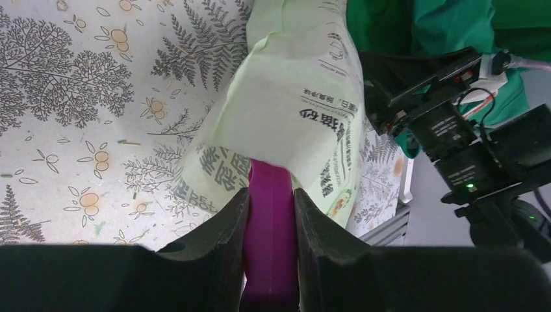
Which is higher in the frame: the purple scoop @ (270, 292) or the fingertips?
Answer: the fingertips
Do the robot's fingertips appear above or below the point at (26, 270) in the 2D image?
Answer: above
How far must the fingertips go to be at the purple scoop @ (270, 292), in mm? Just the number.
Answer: 60
